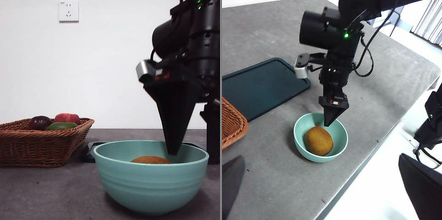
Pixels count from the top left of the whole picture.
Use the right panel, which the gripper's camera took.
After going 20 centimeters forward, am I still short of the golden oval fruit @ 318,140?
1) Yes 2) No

1

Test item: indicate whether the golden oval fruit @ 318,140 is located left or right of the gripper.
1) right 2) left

2

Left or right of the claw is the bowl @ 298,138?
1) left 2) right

1

